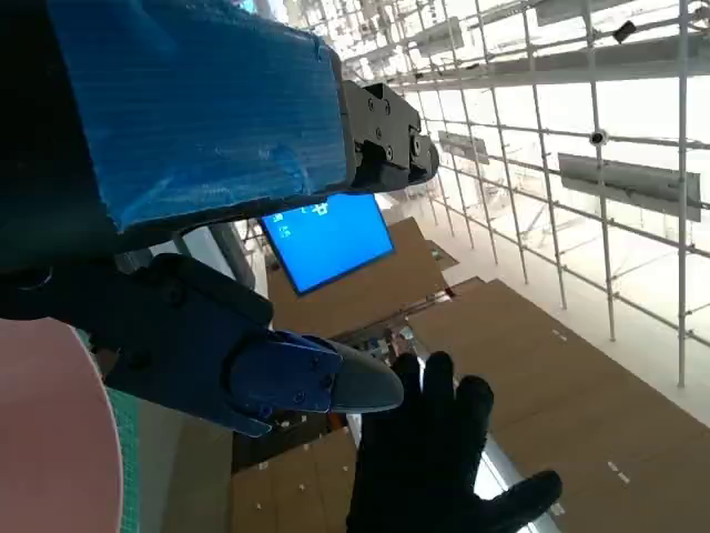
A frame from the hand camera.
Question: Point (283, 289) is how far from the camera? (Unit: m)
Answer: around 3.92 m

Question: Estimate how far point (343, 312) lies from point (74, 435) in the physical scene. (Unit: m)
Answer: around 3.59 m

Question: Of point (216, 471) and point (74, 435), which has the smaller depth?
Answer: point (74, 435)

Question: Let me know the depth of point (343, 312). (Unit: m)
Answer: around 3.85 m

